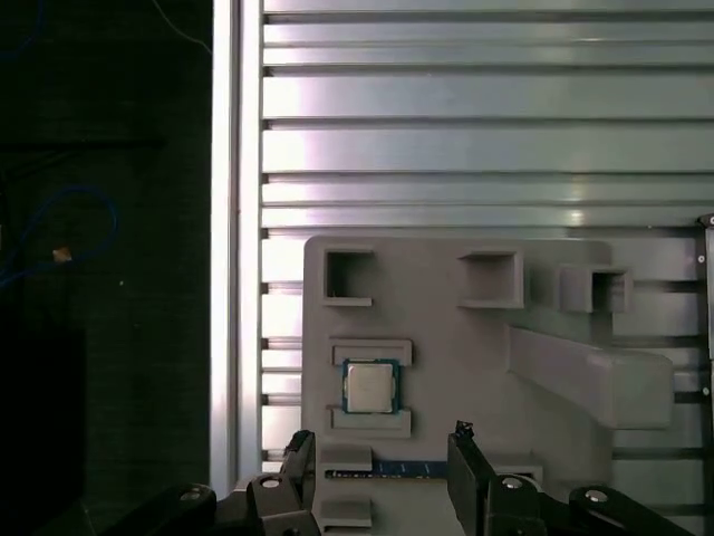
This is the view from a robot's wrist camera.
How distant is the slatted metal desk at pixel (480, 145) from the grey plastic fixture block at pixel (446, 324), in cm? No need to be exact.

about 13 centimeters

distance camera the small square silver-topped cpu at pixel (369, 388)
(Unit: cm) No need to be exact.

about 30 centimeters

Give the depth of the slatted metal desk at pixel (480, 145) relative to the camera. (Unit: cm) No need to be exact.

about 32 centimeters

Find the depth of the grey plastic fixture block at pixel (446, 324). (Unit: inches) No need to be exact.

about 12 inches

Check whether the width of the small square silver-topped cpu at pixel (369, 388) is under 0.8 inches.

no

